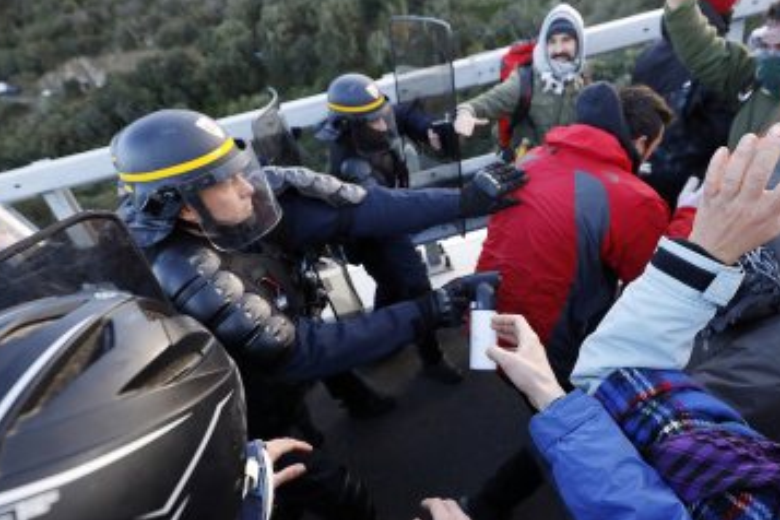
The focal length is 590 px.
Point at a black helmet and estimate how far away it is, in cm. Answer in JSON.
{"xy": [184, 178], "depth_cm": 112.8}
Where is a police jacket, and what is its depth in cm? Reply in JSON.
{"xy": [287, 300], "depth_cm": 128.7}
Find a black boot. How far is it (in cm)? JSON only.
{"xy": [359, 396], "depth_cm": 185.7}
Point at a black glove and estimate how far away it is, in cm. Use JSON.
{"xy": [453, 300], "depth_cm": 131.4}
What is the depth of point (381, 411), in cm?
190.5
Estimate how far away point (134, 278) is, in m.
0.814
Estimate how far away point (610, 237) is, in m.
1.199
